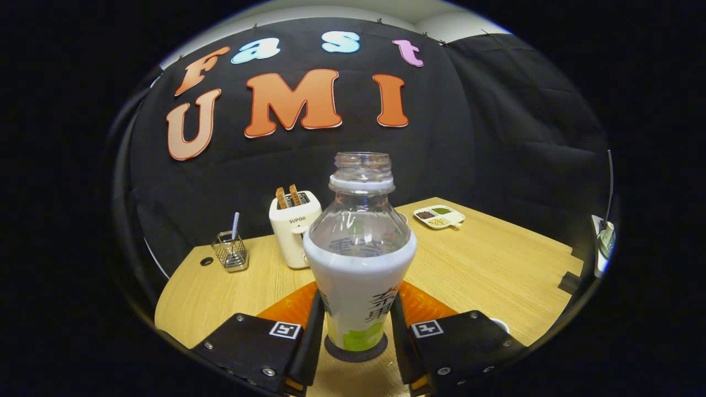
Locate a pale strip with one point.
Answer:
(441,17)

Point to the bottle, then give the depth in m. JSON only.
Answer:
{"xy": [359, 259], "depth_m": 0.075}

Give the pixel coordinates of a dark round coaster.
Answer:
[356, 357]

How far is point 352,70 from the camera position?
538mm

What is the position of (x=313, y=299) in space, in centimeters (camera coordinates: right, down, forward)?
(-3.1, 7.4, 10.7)

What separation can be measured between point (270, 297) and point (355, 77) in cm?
86.6

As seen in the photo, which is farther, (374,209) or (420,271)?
(420,271)

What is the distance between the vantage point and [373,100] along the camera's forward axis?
60.7 centimetres

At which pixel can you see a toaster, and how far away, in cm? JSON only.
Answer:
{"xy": [294, 230], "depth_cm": 34.1}

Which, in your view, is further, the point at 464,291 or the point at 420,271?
the point at 420,271

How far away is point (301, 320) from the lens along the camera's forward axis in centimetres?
8.0

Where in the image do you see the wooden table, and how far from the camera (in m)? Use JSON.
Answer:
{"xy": [496, 271], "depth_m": 0.298}

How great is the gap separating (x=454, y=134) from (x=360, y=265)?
40.28 inches

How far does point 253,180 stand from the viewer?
20.97 inches

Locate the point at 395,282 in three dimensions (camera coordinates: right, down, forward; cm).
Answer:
(2.0, 4.6, 8.4)

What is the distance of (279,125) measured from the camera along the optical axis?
0.515 m

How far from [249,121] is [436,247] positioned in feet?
2.394

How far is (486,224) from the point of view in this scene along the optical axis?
1.619ft

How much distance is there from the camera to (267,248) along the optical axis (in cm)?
46.0

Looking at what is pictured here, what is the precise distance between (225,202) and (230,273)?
305 mm

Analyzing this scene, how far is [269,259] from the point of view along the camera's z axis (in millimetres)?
412
